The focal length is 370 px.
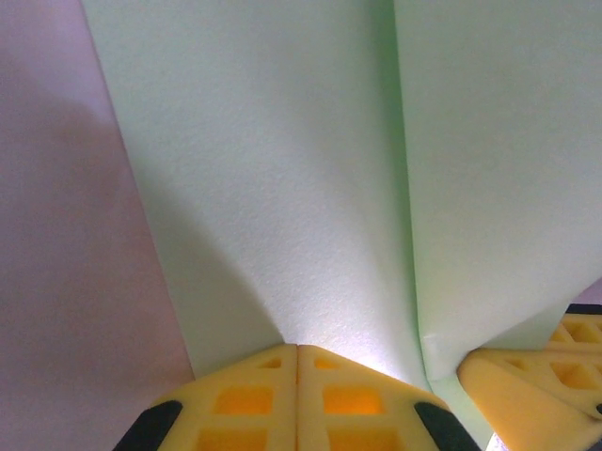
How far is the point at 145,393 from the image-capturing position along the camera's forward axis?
2.93 inches

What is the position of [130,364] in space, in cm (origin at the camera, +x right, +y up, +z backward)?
(-3.2, -2.6, -7.1)

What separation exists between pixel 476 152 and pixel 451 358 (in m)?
0.076

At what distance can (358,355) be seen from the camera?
109mm

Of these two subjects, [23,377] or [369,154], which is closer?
[23,377]

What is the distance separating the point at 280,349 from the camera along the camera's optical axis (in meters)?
0.086

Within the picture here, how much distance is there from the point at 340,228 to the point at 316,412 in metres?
0.041

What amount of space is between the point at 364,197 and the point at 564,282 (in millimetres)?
67

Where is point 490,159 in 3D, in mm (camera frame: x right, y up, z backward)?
(45, 16, -85)

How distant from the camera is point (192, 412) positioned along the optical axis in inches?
2.39

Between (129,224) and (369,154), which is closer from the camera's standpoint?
(129,224)

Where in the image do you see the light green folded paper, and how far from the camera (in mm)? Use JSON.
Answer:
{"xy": [283, 170], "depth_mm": 74}

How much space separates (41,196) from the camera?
0.177 ft

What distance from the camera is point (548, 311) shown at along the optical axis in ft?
0.369

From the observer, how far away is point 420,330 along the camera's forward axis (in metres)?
0.118

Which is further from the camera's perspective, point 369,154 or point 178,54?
point 369,154

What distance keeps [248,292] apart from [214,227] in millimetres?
18

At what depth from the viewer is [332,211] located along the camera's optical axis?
8.5cm
